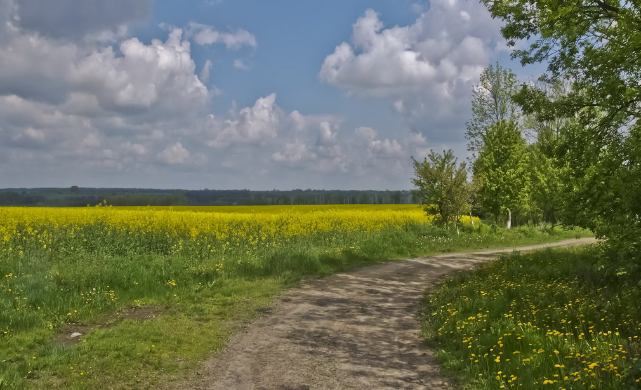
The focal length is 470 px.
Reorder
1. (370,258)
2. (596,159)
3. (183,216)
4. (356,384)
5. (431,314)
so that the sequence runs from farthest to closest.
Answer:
1. (183,216)
2. (370,258)
3. (596,159)
4. (431,314)
5. (356,384)

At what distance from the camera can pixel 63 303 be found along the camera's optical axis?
9.72 metres

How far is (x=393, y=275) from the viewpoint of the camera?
47.4 ft

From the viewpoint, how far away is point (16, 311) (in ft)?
28.8

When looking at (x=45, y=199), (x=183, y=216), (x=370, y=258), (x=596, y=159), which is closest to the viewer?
(x=596, y=159)

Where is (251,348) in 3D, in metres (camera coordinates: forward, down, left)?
(7.66, 2.49, 1.13)

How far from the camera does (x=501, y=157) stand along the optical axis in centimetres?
3130

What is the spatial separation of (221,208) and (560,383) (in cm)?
5365

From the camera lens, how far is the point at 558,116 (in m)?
13.3

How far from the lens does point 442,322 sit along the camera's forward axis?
28.7 ft

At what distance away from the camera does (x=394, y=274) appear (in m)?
14.7

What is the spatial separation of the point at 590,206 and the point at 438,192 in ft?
54.8

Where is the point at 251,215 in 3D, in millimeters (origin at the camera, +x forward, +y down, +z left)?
(28799, 1224, 4231)

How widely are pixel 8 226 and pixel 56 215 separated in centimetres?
625

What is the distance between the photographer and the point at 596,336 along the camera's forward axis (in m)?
7.01

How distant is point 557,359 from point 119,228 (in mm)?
15551

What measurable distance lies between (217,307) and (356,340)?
11.3ft

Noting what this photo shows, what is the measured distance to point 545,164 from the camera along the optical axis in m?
33.1

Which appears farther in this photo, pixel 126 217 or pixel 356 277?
pixel 126 217

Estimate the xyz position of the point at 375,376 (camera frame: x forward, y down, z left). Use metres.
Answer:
(6.38, 2.46, -0.74)

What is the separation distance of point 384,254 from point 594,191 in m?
9.64

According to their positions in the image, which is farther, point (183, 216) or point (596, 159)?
point (183, 216)

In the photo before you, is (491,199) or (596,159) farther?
(491,199)
